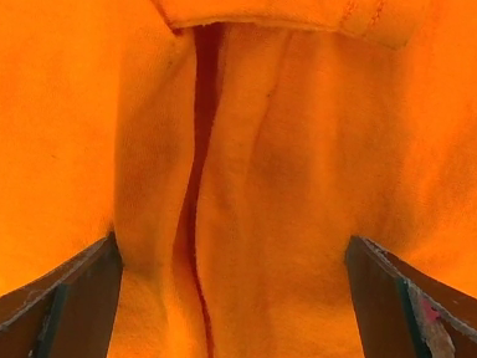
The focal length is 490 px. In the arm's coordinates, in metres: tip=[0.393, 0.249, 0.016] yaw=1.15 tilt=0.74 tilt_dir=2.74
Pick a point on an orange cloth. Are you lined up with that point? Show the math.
Orange cloth: at (386, 82)
Spot straight below the gripper: (233, 250)
Gap right in the image ≈ 0.043 m
Gap up in the image ≈ 0.050 m
Image right, in the arm's axes = (cos(yaw), sin(yaw)) = (cos(1.15), sin(1.15)) = (0.408, 0.913)
Image up, in the arm's axes = (-sin(yaw), cos(yaw)) = (-0.913, 0.408)
Move = gap right × image right + gap up × image up = 0.043 × (0.408, 0.913) + 0.050 × (-0.913, 0.408) = (-0.028, 0.060) m
New position = tip + move = (0.393, 0.249) + (-0.028, 0.060) = (0.365, 0.309) m
Distance to move = √((-0.028)² + 0.060²) = 0.066 m
Lined up (within 0.02 m)? 0.066 ≥ 0.02, so no
